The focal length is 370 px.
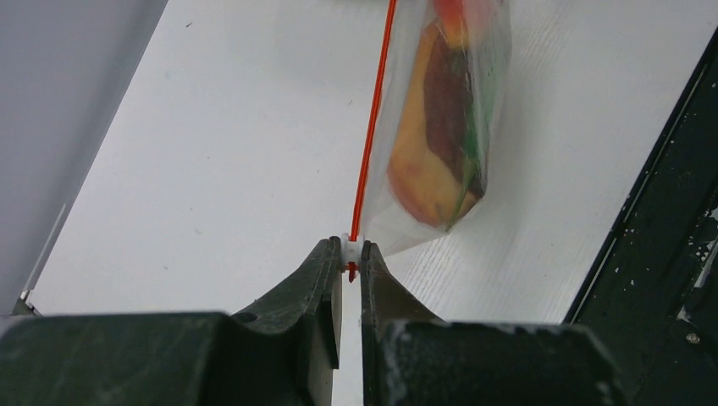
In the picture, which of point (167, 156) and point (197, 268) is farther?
point (167, 156)

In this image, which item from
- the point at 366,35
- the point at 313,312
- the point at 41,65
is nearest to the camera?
the point at 313,312

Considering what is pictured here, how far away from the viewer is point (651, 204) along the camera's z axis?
31.8 centimetres

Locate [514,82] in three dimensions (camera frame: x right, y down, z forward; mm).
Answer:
(154, -128, 375)

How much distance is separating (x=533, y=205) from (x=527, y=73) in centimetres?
13.6

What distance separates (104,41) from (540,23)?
0.636 metres

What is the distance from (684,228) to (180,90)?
0.628 metres

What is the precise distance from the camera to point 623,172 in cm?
33.0

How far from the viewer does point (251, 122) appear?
19.33 inches

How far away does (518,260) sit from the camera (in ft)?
1.152

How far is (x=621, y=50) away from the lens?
0.344m

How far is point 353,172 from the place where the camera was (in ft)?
1.401

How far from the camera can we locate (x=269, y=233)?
456 millimetres

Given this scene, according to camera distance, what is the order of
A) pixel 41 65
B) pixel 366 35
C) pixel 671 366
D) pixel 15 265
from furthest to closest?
pixel 15 265, pixel 41 65, pixel 366 35, pixel 671 366

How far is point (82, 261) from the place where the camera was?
574mm

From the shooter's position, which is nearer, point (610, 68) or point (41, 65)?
point (610, 68)

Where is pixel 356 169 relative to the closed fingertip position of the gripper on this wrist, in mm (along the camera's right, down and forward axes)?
(-4, -60, 276)

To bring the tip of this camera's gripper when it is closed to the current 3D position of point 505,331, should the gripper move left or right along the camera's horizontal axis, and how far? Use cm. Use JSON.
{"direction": "right", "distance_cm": 1.8}

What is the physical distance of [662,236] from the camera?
0.312m

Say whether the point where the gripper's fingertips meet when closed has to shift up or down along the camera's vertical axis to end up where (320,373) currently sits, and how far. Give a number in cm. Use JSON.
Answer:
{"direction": "down", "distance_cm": 2.6}

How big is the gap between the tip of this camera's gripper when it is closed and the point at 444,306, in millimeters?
251

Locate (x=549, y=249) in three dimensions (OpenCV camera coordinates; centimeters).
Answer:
(17.4, 4.0, 34.3)

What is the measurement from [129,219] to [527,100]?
0.563 metres

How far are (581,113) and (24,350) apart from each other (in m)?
0.409

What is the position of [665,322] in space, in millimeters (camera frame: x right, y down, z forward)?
(250, 96, 302)

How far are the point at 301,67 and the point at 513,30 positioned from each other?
256 millimetres

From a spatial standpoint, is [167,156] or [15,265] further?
[15,265]
